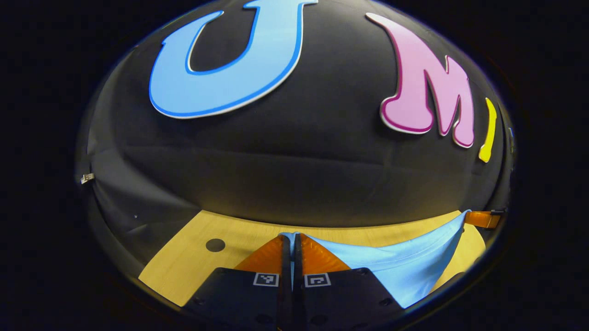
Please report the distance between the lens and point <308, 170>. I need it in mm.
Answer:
227 mm
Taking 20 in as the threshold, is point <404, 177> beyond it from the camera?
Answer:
no
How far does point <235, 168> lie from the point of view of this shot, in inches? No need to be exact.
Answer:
9 in
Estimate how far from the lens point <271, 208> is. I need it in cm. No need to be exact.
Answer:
32 cm
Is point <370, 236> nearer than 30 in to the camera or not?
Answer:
yes
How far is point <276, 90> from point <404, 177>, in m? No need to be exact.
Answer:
0.27 m
